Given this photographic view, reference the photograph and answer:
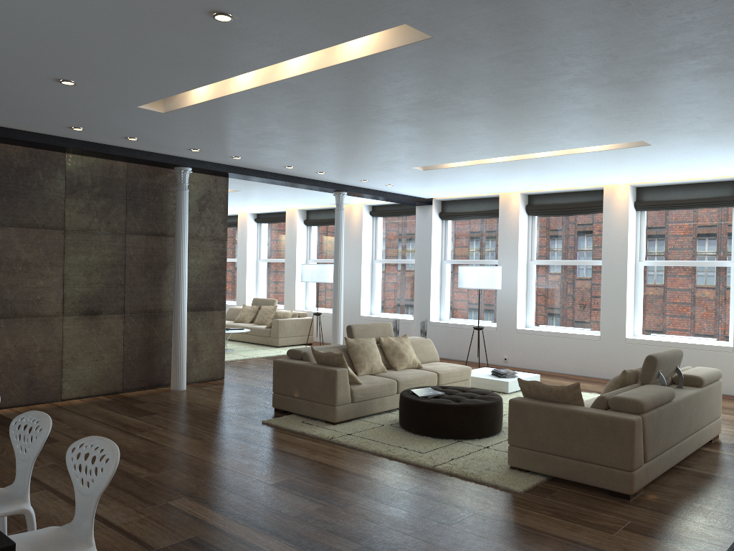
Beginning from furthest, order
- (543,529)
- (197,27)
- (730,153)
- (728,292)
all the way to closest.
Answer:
(728,292)
(730,153)
(543,529)
(197,27)

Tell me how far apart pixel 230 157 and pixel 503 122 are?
12.1ft

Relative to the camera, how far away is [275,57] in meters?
4.20

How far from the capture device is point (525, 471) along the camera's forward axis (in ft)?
16.7

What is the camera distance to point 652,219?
9795 mm

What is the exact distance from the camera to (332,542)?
12.3 feet

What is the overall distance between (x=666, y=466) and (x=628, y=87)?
298 cm

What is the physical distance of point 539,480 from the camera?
4.90m

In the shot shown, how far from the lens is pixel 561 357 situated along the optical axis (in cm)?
1036

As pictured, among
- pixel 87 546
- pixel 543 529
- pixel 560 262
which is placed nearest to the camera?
pixel 87 546

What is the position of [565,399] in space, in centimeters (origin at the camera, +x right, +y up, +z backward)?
(155, -97, -498)

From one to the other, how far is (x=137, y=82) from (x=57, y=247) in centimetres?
334

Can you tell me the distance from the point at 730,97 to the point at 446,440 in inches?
147

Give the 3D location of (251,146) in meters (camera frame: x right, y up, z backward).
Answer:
(-1.32, 1.47, -7.24)

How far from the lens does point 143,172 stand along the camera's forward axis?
321 inches

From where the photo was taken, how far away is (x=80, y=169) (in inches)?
297

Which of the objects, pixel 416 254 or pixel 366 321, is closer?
pixel 416 254

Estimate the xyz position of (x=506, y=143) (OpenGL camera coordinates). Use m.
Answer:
(1.49, 1.41, -6.78)

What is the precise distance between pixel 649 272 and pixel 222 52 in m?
7.86

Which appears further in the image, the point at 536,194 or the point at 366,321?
the point at 366,321

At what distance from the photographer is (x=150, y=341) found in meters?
8.26

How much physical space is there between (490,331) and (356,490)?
23.0 feet

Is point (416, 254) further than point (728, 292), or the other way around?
point (416, 254)
